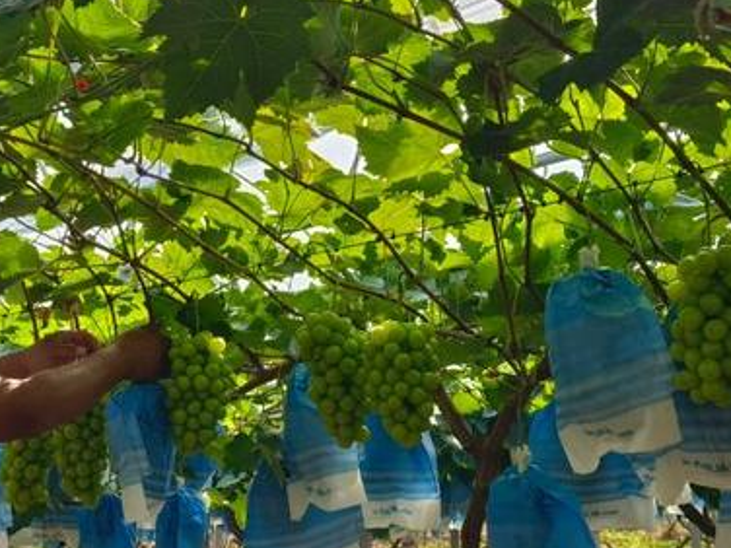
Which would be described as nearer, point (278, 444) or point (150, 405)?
point (150, 405)

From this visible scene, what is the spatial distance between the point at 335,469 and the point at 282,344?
1.03 m

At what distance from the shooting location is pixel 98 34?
222 centimetres

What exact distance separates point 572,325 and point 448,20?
76 cm

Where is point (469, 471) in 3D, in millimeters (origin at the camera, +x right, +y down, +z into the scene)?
(612, 1165, 6759)

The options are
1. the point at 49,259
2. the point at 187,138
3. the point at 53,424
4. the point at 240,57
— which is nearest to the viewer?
the point at 240,57

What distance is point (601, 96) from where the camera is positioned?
241 cm

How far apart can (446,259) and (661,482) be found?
209cm

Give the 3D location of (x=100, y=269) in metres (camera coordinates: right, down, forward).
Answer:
(-0.89, -0.02, 3.78)

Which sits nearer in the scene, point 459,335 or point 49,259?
point 459,335

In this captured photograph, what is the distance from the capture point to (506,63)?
213 centimetres

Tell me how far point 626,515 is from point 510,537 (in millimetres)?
332

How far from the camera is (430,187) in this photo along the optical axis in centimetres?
299

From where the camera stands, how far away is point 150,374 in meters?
2.65

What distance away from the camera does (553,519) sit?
2.78 meters

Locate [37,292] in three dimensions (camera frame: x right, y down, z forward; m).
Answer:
(-1.07, 0.06, 3.69)

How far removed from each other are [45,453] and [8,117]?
4.79 feet

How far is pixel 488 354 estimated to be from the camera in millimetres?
3294

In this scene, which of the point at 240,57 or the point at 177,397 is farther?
the point at 177,397

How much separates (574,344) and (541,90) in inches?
20.7

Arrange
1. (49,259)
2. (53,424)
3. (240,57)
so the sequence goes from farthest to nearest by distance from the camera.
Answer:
(49,259)
(53,424)
(240,57)

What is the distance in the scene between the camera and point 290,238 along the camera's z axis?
4.18m

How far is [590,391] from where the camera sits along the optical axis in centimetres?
203
